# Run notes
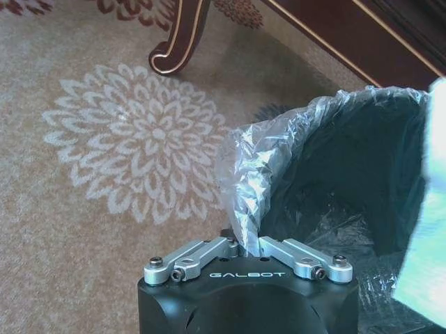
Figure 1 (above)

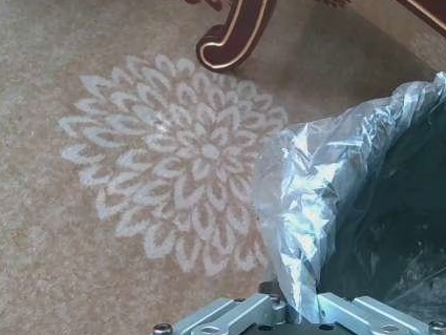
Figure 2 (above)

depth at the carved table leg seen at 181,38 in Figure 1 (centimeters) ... 66.0
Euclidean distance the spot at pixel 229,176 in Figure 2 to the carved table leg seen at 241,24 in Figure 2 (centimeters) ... 27.4
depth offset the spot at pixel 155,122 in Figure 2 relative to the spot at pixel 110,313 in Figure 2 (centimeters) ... 19.7
